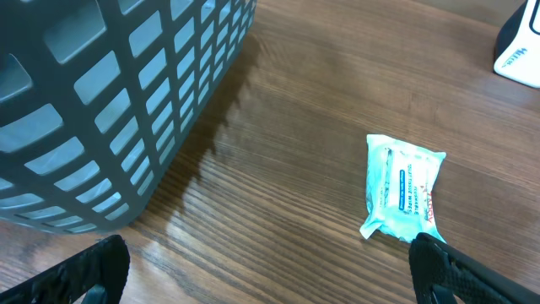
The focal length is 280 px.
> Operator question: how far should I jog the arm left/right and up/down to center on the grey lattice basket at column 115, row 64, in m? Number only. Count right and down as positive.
(-0.072, -0.053)
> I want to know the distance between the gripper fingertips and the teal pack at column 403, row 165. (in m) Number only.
0.229
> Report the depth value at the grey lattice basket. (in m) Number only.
0.127
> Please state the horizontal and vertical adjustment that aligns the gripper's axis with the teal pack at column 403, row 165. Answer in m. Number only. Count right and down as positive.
(0.136, 0.062)
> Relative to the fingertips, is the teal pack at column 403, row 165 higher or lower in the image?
higher
